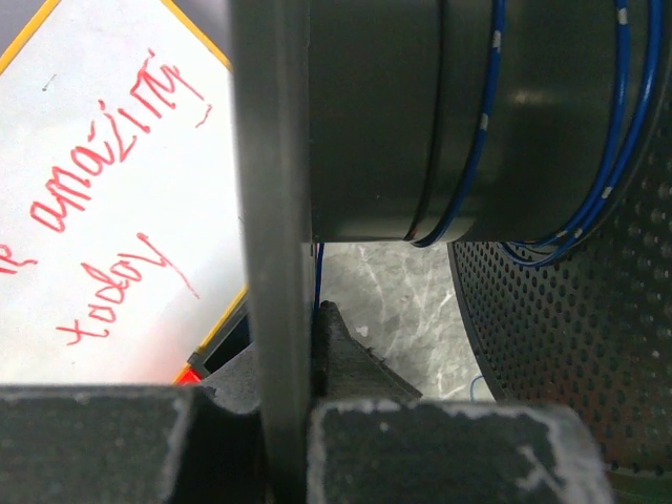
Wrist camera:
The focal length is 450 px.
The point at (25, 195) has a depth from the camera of 34.0 centimetres.
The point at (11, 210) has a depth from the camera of 33.9 centimetres.
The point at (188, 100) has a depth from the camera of 38.1 centimetres.
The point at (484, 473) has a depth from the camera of 3.1 centimetres.
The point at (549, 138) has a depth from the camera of 10.4 centimetres.
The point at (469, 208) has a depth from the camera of 11.3 centimetres.
